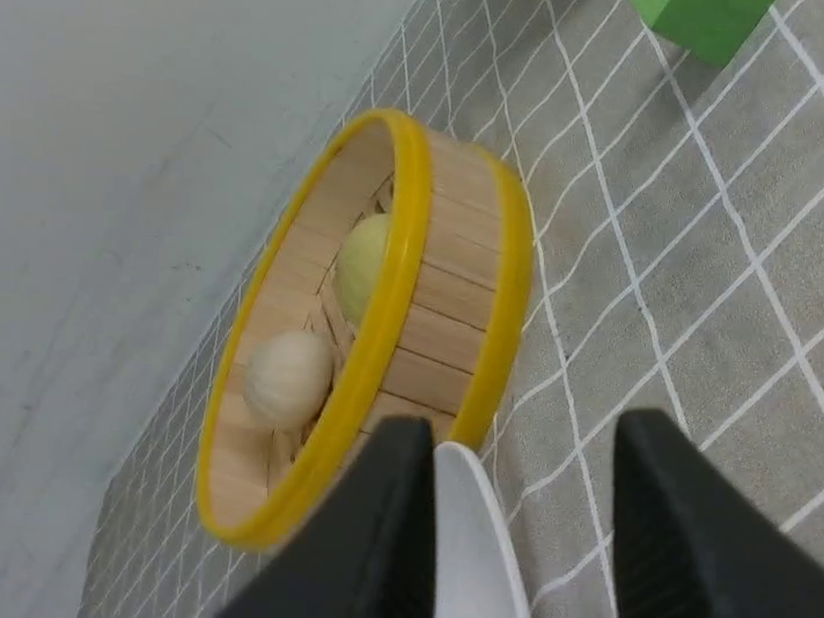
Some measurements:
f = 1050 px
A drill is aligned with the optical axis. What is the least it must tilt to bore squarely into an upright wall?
21°.
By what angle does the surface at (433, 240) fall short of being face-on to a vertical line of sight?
86°.
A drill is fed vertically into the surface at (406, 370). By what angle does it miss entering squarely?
87°.
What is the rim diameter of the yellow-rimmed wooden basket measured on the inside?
8.5 in.
